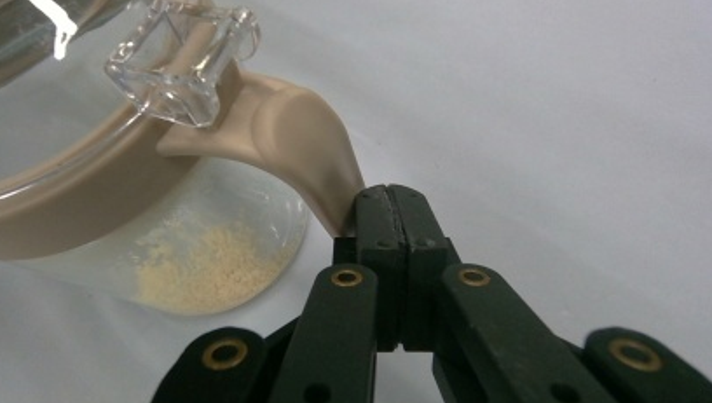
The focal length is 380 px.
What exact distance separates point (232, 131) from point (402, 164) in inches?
3.99

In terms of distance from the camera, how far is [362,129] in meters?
0.169

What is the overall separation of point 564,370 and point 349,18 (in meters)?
0.198

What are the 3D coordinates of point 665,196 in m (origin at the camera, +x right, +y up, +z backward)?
(0.112, 0.002, -0.135)

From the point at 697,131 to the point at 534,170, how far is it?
63 millimetres

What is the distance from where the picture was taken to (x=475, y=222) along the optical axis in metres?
0.142

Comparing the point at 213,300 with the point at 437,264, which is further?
the point at 213,300

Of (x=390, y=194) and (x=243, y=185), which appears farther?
(x=243, y=185)

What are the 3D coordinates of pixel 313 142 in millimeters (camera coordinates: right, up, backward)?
(-7, 10, -63)

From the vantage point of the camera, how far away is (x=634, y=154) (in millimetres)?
144

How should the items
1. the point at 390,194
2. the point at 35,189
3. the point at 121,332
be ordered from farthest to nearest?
the point at 121,332 > the point at 390,194 > the point at 35,189

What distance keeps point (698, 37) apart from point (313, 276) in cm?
19.3

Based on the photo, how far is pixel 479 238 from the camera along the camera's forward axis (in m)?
0.140

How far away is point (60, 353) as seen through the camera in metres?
0.146

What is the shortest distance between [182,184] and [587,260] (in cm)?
12.9

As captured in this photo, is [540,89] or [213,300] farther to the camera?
[540,89]

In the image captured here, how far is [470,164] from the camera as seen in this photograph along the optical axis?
15.3 cm

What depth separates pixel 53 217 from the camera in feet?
0.211

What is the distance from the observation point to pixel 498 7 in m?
0.189

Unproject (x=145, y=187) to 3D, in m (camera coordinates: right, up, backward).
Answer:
(-0.039, 0.003, -0.071)

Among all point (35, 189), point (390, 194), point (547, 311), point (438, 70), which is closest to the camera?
point (35, 189)

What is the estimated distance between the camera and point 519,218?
140mm
